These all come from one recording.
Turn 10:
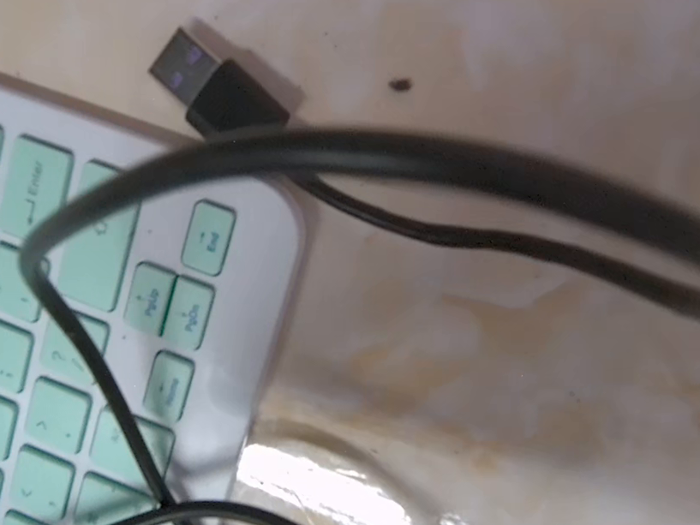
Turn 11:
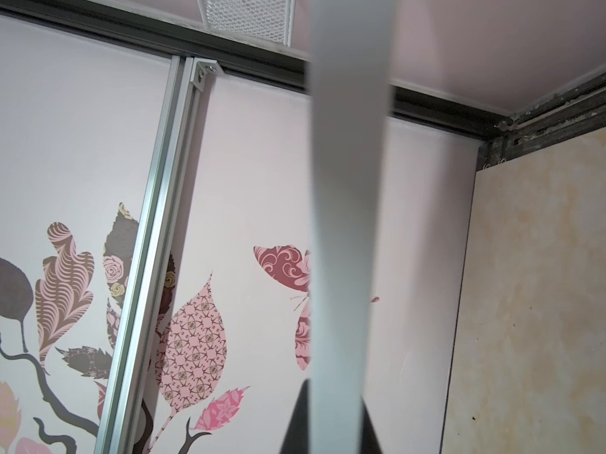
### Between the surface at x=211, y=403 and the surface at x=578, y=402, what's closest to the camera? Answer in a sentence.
The surface at x=578, y=402 is closer to the camera.

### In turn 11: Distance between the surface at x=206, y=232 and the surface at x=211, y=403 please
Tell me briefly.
Looks like 22.0 cm.

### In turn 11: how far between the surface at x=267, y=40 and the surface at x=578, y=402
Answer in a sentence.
It's about 45.6 cm.

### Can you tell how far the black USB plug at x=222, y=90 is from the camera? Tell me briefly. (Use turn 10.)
Depth: 11.8 cm.

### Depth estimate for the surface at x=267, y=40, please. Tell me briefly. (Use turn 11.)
35.4 cm, roughly.

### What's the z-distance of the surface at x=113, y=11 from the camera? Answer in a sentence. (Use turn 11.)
It's roughly 38.1 cm from the lens.

